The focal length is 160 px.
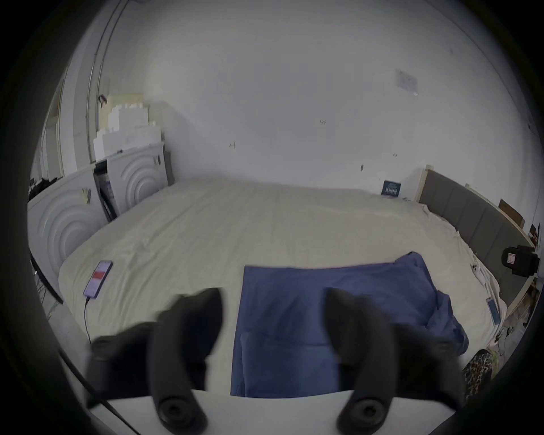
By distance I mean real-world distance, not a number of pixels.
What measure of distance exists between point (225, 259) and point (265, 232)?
18.4cm

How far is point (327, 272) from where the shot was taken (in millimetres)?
429

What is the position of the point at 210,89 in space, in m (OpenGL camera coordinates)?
(-0.463, 0.970, -0.894)

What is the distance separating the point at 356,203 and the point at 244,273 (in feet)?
2.490

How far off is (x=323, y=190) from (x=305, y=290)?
81.6cm

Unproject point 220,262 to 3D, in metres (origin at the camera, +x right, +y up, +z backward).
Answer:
(-0.155, -0.132, -0.446)

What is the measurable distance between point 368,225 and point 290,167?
69.0 cm

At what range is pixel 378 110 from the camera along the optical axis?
805mm

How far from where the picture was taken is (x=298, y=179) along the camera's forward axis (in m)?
1.154

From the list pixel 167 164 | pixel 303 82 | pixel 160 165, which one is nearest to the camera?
pixel 303 82

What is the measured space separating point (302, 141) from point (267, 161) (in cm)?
28.8

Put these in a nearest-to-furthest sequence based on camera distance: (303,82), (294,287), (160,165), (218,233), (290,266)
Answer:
(294,287)
(290,266)
(218,233)
(303,82)
(160,165)

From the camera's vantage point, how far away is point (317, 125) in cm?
95.2

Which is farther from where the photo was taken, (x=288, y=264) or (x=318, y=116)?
(x=318, y=116)

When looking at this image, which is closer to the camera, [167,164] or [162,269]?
[162,269]

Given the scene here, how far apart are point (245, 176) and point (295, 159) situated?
15.57 inches

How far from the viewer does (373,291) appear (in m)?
0.357

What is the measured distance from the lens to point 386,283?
37.2 centimetres

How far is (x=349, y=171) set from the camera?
106.9 cm

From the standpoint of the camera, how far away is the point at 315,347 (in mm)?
249

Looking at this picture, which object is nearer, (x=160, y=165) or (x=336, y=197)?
(x=336, y=197)

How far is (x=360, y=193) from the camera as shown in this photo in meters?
1.031

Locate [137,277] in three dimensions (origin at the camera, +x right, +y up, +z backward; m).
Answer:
(-0.404, -0.180, -0.347)
